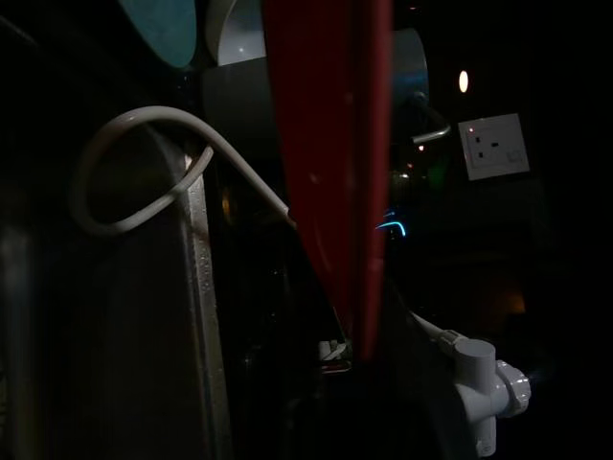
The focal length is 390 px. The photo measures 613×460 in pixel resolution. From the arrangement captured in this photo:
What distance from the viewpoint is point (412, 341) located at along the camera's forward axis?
0.069 m

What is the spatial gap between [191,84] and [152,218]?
145mm

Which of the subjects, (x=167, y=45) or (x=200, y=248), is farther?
(x=200, y=248)

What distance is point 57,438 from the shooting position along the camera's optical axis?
1.287 feet

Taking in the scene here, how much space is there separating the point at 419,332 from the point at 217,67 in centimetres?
45.6

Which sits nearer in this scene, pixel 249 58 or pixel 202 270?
pixel 202 270

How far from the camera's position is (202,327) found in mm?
402

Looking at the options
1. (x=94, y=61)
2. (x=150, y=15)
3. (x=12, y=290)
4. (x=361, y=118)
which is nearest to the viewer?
(x=361, y=118)

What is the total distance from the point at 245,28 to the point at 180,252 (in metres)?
0.298

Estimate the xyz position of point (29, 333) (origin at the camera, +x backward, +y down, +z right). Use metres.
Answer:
(-0.391, 0.114, -0.289)

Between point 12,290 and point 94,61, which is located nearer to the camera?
point 94,61

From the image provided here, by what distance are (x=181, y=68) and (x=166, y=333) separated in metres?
0.267

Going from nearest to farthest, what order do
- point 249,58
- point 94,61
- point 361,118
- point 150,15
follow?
point 361,118 → point 94,61 → point 150,15 → point 249,58

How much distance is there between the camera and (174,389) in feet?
1.284

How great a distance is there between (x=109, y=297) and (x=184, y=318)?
86mm

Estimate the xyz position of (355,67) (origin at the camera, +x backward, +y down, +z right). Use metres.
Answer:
(-0.071, -0.029, 0.009)

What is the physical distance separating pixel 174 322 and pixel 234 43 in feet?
1.139

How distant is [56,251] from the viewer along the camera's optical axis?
0.410m

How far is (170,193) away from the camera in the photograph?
382mm

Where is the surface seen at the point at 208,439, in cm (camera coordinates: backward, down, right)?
(-38.4, 21.9, -10.3)

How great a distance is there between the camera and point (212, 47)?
466mm

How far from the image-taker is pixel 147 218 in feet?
1.241

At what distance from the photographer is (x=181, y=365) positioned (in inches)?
15.49
